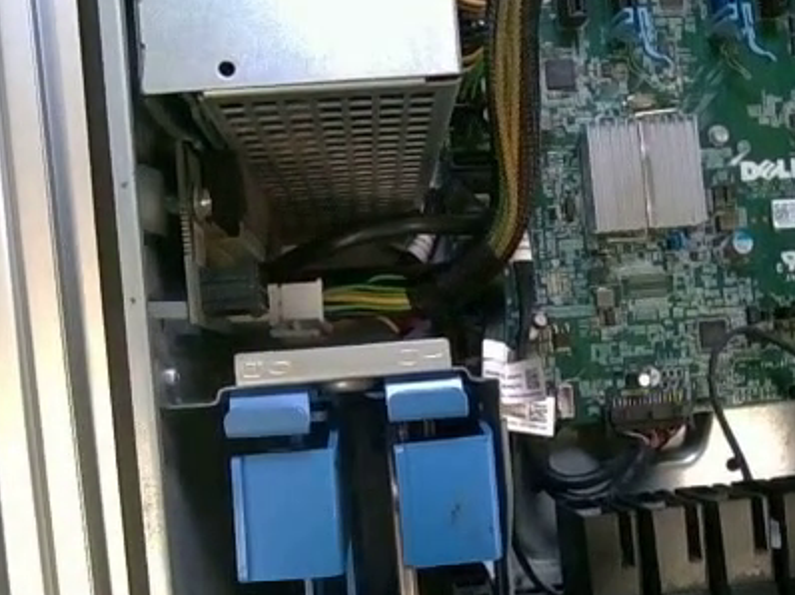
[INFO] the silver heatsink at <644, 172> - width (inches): 1.8
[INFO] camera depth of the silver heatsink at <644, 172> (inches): 11.6
